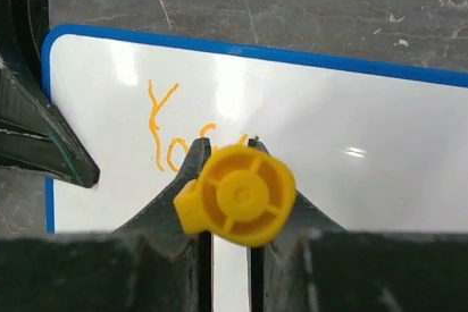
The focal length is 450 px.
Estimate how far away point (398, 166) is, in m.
0.20
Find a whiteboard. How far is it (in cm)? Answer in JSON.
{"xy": [392, 148], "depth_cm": 20.2}
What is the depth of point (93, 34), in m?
0.25
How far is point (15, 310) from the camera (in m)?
0.03
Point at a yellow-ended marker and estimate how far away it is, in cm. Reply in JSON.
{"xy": [241, 199], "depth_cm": 7.5}
